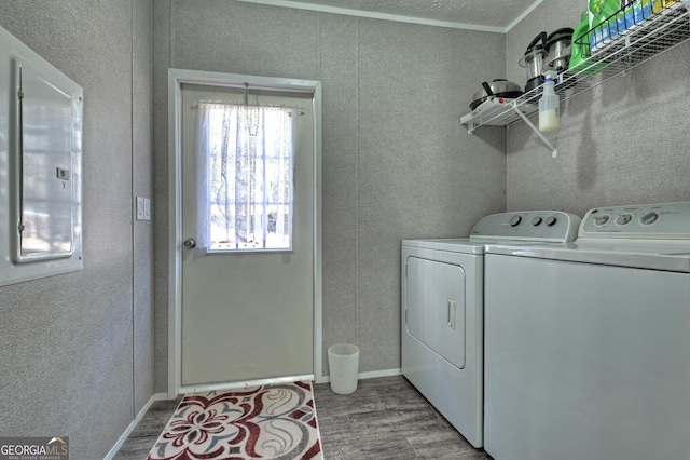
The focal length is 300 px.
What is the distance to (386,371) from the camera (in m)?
2.03

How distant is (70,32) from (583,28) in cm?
211

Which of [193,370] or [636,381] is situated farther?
[193,370]

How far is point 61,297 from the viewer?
0.99 m

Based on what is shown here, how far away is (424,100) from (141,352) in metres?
2.33

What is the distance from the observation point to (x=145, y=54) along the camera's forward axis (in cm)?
164

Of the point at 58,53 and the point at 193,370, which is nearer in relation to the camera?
the point at 58,53

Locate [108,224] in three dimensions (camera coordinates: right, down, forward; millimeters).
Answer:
(-1027, -26, 1288)

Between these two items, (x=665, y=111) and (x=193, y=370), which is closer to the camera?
(x=665, y=111)

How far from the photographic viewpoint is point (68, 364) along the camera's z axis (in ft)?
3.33

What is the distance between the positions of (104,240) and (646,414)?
189cm

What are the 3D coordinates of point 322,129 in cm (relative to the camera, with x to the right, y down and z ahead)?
(-14, -66, 194)

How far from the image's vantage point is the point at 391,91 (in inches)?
80.3

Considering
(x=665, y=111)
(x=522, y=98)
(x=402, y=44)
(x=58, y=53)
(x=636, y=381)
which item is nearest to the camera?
(x=636, y=381)

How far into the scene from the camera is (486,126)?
2.16m

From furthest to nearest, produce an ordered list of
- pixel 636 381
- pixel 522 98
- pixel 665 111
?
pixel 522 98, pixel 665 111, pixel 636 381

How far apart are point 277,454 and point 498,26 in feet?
9.76

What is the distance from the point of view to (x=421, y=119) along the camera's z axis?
2.08 m

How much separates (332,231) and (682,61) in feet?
5.83

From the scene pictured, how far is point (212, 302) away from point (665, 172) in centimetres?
240

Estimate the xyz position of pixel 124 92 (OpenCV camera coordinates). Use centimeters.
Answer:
(-106, -66, 142)

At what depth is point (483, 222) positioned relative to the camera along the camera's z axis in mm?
1999

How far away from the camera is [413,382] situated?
1.86m
